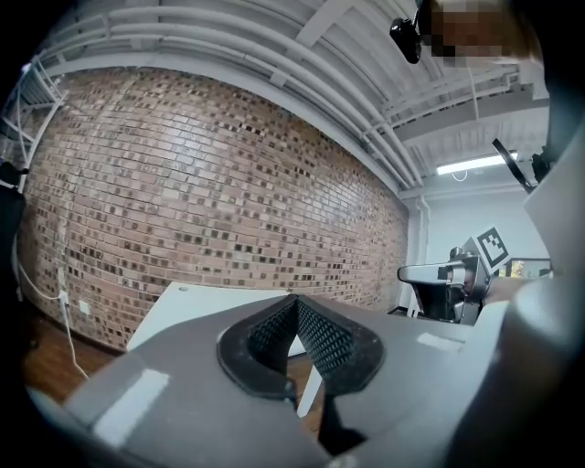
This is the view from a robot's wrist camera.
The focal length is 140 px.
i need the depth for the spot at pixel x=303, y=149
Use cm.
117.2 centimeters
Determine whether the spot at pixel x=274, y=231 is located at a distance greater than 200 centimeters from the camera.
nope
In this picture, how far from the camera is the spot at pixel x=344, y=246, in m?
1.424 meters
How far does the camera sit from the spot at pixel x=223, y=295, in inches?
28.5 inches
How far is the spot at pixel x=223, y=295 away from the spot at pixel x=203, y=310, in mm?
207 millimeters
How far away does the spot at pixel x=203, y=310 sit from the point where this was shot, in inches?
20.4 inches
